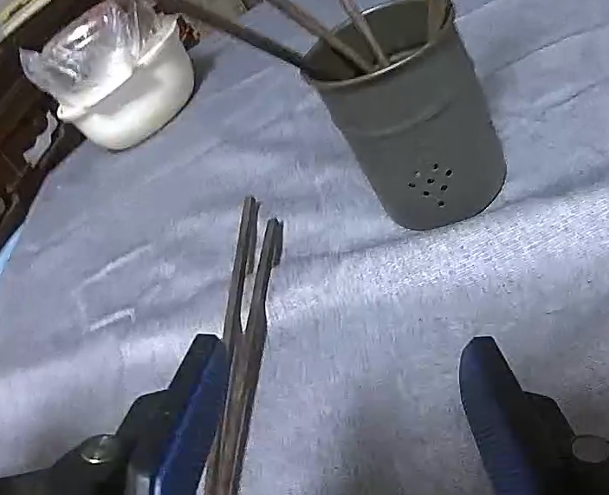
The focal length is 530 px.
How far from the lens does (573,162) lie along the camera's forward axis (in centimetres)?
25.0

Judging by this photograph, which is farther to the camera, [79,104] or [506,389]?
[79,104]

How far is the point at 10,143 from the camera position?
0.657 m

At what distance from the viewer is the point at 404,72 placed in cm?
20.7

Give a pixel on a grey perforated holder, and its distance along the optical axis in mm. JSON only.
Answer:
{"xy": [415, 131], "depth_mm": 228}

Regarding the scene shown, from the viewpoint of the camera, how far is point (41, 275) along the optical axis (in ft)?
1.556

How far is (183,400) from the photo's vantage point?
0.101 metres

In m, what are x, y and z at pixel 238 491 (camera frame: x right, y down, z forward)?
(-0.030, 0.110, 0.220)

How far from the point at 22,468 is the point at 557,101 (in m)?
0.417

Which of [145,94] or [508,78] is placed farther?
[145,94]

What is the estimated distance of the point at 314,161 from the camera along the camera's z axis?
37.0 centimetres

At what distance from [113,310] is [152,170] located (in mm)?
180

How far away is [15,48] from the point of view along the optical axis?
26.77 inches

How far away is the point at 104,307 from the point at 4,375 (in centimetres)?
12.1

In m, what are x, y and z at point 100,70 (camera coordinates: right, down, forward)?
(-0.218, -0.183, 0.512)

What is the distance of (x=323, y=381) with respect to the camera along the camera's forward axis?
24.2 cm

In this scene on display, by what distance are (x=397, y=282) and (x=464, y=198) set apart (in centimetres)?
5.3

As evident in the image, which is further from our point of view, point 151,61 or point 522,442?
point 151,61
